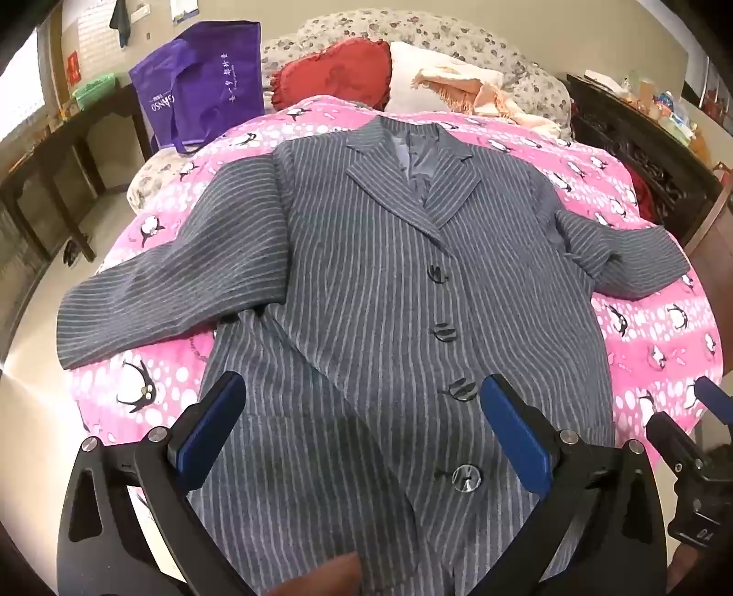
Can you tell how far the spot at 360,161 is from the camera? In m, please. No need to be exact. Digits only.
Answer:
0.36
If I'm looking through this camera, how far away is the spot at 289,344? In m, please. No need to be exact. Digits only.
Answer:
0.22
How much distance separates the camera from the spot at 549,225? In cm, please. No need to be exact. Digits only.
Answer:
32
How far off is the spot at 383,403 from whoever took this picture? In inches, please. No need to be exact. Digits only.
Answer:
7
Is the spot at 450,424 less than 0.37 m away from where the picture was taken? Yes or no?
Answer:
yes
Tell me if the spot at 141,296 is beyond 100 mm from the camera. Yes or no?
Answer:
yes
